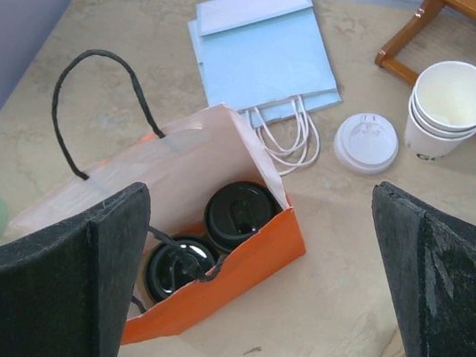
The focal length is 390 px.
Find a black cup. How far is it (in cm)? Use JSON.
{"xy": [167, 276], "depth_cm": 42.6}
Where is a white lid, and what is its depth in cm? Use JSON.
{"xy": [366, 143], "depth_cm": 54.9}
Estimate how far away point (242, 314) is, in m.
0.512
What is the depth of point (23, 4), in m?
0.748
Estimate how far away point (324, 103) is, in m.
0.609
